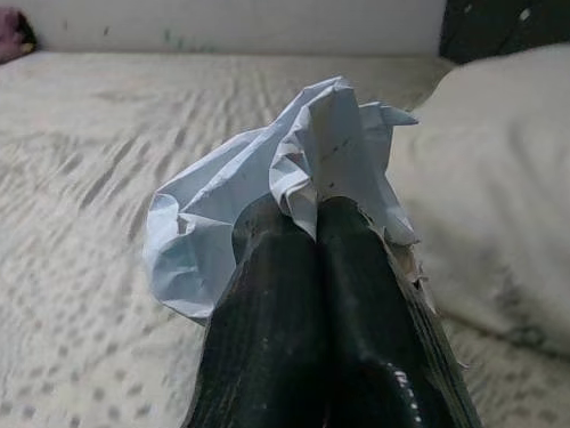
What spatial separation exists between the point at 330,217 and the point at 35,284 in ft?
1.192

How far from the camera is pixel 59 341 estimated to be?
31.8cm

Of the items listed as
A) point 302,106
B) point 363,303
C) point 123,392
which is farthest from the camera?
point 123,392

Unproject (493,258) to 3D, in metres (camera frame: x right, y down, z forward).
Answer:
(0.135, 0.029, 0.308)

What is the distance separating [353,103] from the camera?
0.383 feet

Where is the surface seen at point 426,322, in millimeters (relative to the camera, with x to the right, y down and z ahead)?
(20, 15, 66)

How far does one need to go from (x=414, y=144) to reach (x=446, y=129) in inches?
1.04

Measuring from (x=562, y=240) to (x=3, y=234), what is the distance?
1.534 ft

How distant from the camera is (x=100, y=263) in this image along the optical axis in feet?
1.325

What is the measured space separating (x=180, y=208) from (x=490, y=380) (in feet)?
0.882

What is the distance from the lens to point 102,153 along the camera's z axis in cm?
64.3

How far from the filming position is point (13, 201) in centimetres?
50.5

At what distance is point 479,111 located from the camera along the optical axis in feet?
1.211

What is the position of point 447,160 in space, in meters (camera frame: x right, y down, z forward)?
(0.117, -0.039, 0.337)

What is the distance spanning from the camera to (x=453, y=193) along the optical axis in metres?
0.324

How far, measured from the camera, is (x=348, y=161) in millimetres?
124

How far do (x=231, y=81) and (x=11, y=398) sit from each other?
88.7cm

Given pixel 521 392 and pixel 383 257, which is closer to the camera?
pixel 383 257

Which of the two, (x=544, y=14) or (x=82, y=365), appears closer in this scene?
(x=82, y=365)

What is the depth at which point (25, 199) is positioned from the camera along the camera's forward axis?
1.678 feet

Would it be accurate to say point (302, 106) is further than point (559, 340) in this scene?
No

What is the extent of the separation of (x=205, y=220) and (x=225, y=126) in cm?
67.5

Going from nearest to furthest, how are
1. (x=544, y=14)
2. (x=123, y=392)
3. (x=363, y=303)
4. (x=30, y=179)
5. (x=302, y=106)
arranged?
(x=363, y=303), (x=302, y=106), (x=123, y=392), (x=30, y=179), (x=544, y=14)
